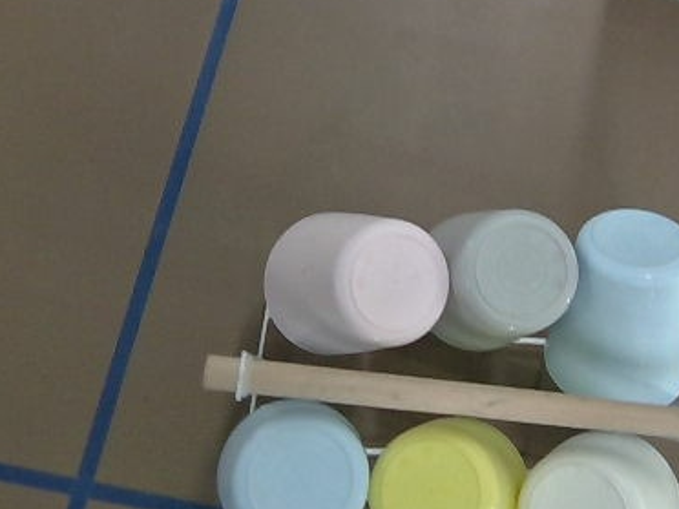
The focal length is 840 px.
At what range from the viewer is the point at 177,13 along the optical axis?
555 millimetres

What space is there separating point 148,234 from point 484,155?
219mm

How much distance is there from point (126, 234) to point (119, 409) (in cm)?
10.5

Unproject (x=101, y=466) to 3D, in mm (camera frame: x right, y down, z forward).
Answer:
(-137, 123, 520)

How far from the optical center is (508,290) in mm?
377

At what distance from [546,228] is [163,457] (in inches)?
10.84

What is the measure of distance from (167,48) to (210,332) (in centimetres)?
18.5

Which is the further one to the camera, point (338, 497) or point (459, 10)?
point (459, 10)

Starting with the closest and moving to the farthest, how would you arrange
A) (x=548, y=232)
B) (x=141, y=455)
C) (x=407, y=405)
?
(x=407, y=405) → (x=548, y=232) → (x=141, y=455)

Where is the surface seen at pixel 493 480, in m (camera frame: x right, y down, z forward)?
(0.067, 0.098, 0.365)

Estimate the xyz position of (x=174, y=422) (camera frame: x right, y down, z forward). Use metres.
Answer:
(-0.097, 0.099, 0.524)

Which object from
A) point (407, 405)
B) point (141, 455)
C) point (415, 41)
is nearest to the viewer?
point (407, 405)

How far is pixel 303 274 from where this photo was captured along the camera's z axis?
15.75 inches

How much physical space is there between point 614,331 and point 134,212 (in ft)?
0.99

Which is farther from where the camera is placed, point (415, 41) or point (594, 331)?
point (415, 41)

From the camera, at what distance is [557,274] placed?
0.38 metres

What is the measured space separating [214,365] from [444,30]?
0.31m

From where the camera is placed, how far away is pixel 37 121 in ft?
1.78

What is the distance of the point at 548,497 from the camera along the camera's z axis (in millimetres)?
369

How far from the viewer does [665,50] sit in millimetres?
560

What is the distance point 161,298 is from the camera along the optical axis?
1.747 feet

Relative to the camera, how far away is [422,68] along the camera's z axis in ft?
1.82

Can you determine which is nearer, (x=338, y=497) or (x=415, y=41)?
(x=338, y=497)
